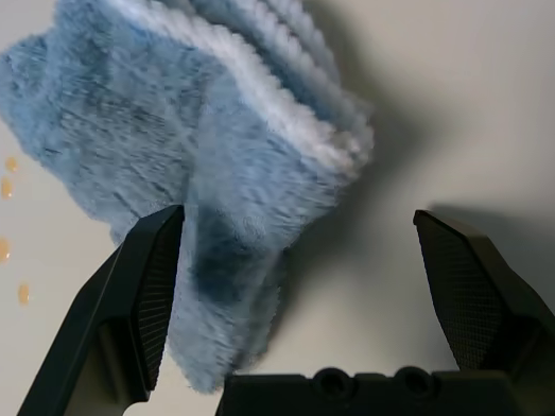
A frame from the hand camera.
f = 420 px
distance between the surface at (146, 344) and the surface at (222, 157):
7 cm
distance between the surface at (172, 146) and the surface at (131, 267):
7 cm
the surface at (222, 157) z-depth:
14 cm
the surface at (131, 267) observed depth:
9 cm
